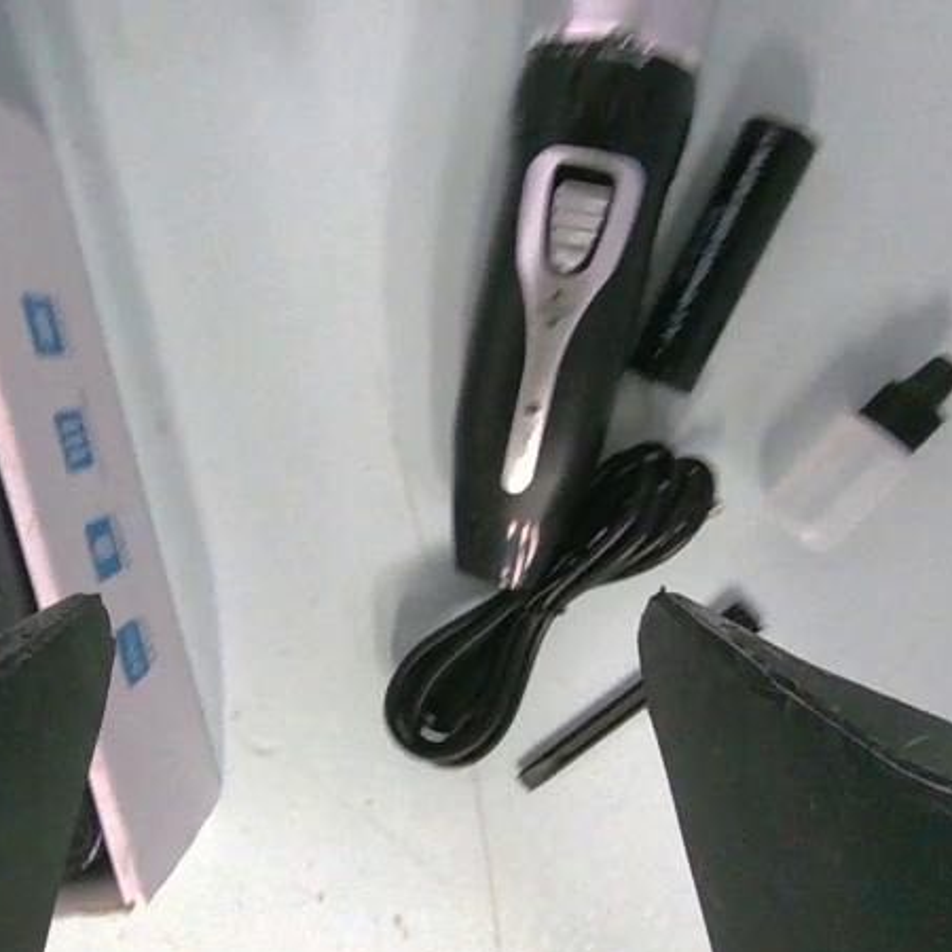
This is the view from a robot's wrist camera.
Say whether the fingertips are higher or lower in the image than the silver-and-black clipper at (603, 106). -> lower
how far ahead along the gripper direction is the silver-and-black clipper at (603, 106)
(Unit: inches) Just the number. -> 4.2
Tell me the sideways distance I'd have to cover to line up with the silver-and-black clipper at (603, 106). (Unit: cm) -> right by 4.8
